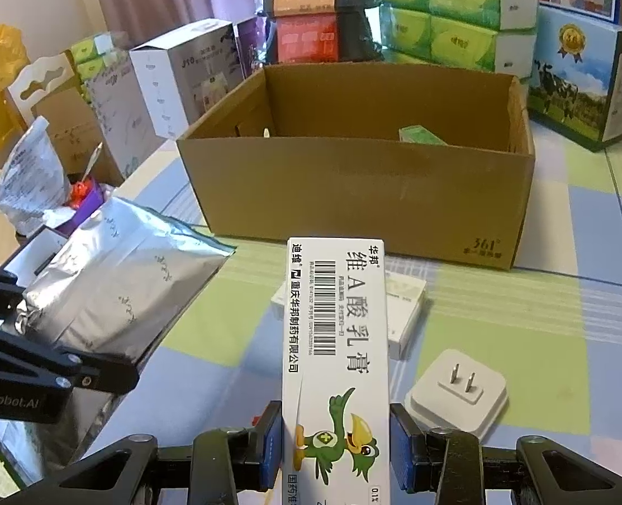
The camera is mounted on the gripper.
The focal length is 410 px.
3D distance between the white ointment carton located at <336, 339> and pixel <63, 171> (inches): 51.6
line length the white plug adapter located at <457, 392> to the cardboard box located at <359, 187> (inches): 7.7
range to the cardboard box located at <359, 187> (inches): 14.6
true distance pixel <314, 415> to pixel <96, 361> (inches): 4.8
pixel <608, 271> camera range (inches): 14.1
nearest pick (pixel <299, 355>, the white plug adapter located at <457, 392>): pixel <299, 355>
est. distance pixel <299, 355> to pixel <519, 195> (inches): 10.6
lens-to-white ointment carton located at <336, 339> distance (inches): 5.3
